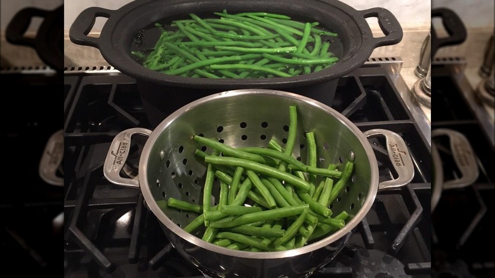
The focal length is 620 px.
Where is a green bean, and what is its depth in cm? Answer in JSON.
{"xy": [259, 169], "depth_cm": 65.4}
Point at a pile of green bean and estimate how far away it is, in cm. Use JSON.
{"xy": [239, 46], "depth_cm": 80.3}
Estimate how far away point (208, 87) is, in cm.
68.9
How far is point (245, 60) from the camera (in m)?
0.79
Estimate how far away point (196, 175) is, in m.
0.70
